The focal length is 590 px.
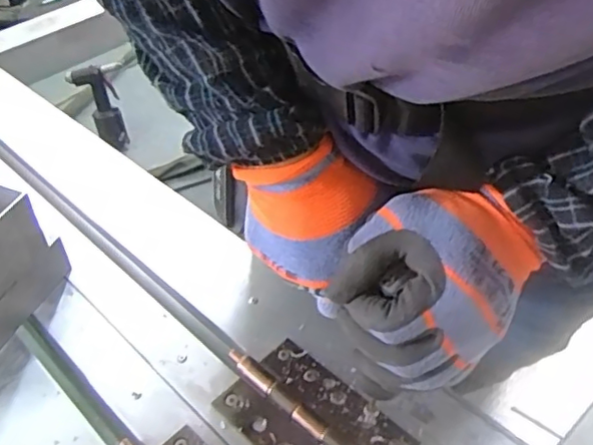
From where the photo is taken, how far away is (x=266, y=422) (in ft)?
1.626

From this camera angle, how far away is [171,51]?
336 millimetres

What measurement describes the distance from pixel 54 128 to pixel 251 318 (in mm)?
778

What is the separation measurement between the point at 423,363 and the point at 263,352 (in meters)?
0.226

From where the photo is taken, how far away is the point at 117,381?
519mm

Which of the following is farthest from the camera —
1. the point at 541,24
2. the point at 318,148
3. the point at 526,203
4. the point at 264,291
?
the point at 264,291

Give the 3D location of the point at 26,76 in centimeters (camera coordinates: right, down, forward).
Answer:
(-59.0, -31.8, 122.2)

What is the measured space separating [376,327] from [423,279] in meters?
0.039

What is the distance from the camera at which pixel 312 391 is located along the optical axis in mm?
518

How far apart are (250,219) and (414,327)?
0.467ft

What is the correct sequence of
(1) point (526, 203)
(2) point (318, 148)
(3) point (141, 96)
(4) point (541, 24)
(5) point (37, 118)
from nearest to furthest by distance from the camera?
(4) point (541, 24) → (1) point (526, 203) → (2) point (318, 148) → (5) point (37, 118) → (3) point (141, 96)

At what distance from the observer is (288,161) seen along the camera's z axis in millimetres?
369

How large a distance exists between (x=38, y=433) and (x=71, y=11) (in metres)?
1.206

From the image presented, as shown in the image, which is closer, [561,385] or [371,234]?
[371,234]

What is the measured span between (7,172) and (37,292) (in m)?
0.537

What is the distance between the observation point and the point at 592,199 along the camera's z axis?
328 mm

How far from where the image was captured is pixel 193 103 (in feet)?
1.150

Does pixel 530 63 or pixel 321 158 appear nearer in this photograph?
pixel 530 63

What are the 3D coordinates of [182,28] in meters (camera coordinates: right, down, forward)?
(-0.063, -0.106, 0.319)

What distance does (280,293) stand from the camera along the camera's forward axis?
0.601m

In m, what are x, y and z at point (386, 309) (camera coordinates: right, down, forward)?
(0.050, 0.050, 0.348)

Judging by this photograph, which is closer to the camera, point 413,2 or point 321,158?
point 413,2

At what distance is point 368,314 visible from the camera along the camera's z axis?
355 millimetres
